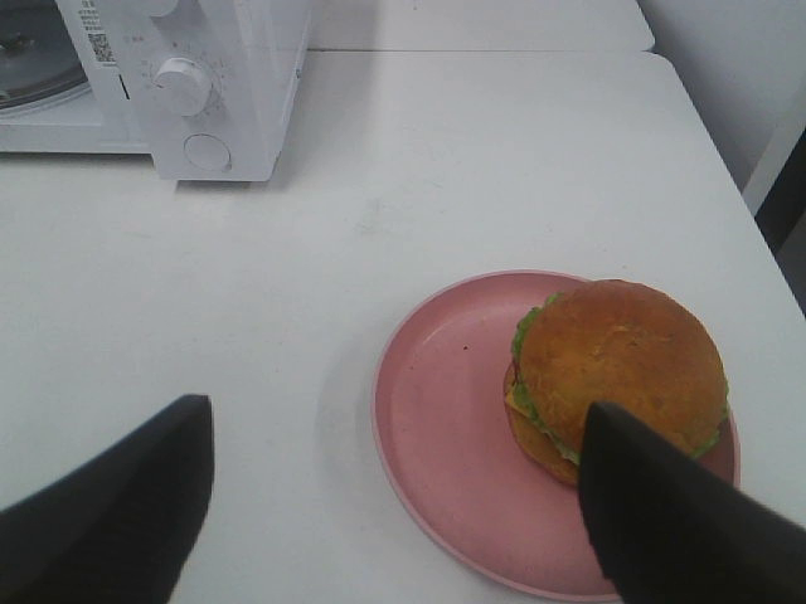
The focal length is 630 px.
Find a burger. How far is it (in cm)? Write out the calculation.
Location: (620, 373)
Opposite edges: (505, 401), (718, 352)
Apparent span = √((718 − 505)² + (401 − 352)²) = 219 px
Physical span ≈ 11.2 cm
Distance = focal length × physical span / apparent span = 630 × 11.2 / 219 = 32.2 cm
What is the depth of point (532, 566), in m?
0.323
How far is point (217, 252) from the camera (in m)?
0.489
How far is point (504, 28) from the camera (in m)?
0.722
